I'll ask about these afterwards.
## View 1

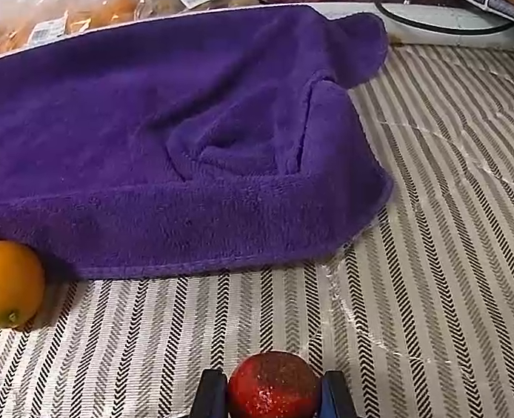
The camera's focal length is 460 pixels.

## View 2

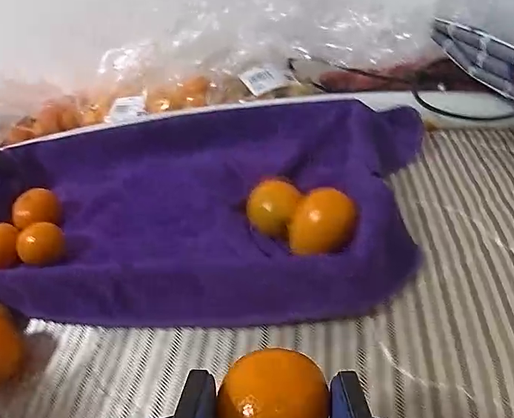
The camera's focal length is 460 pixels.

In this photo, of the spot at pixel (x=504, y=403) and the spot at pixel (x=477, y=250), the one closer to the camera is the spot at pixel (x=504, y=403).
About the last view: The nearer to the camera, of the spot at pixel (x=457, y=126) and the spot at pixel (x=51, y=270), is the spot at pixel (x=51, y=270).
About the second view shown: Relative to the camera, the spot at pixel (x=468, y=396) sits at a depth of 17 cm.
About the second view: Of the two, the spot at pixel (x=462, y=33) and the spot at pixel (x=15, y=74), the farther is the spot at pixel (x=15, y=74).
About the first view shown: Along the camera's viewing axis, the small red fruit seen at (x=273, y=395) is 10 cm out.
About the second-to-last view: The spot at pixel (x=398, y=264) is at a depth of 16 cm.
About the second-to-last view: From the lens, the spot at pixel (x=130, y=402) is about 13 cm away.
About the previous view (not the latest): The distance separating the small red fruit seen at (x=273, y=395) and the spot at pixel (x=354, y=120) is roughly 12 cm.
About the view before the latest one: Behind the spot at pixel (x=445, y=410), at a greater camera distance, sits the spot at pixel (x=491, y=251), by 4 cm.
